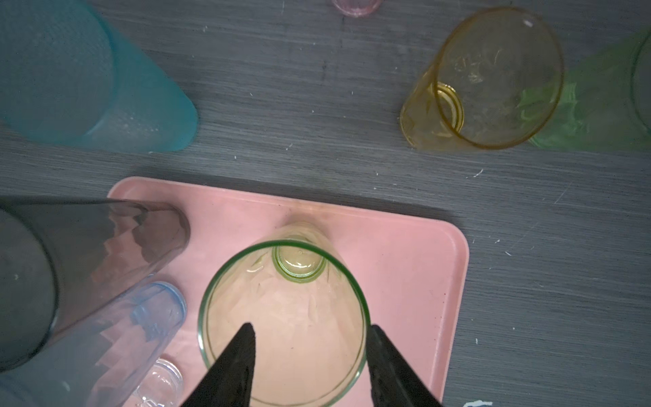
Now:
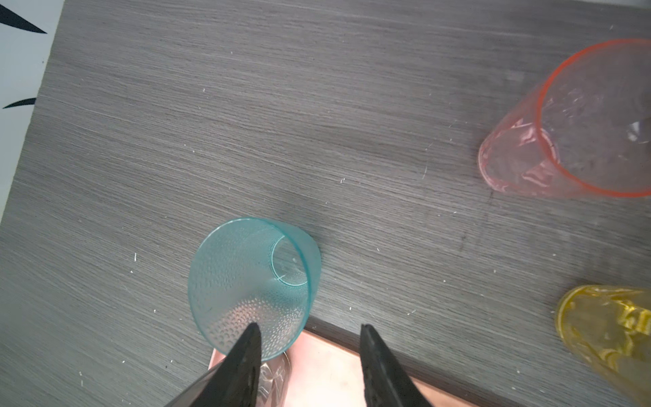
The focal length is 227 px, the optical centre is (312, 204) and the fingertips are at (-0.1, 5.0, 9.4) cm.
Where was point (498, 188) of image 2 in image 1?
[348, 13]
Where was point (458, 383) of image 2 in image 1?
[334, 197]
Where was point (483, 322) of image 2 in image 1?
[347, 139]
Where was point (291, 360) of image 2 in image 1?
[188, 219]
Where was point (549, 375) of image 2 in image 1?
[399, 170]
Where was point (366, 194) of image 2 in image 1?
[231, 40]
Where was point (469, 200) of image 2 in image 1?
[325, 29]
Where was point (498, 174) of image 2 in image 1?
out of view
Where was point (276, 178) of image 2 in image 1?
[134, 38]
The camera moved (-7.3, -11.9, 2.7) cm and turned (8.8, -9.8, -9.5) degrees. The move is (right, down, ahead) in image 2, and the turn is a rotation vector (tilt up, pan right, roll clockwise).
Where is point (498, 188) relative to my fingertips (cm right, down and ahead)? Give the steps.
Match in image 1: (348, 13)
Lens distortion: small, but non-square pixels can throw off triangulation
Depth ≈ 20.8 cm
Right of the camera = (x - centre x) × depth / focal length = (498 - 312) × 20.8 / 227 = 17.0 cm
Down from the camera = (y - centre y) × depth / focal length = (188 - 204) × 20.8 / 227 = -1.5 cm
Offset = (right, down, depth) - fingertips = (17.0, -1.5, 20.8) - (-0.1, 5.0, 9.4) = (17.1, -6.5, 11.4) cm
Would closing now pinch that exact spot? no
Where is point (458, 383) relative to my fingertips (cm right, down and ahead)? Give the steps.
Match in image 1: (334, 197)
Lens distortion: small, but non-square pixels can throw off triangulation
Depth ≈ 21.0 cm
Right of the camera ≈ 13.7 cm
Down from the camera ≈ 15.5 cm
Offset = (right, down, depth) - fingertips = (13.7, 15.5, 21.0) - (-0.1, 5.0, 9.4) = (13.8, 10.5, 11.6) cm
Would closing now pinch that exact spot? no
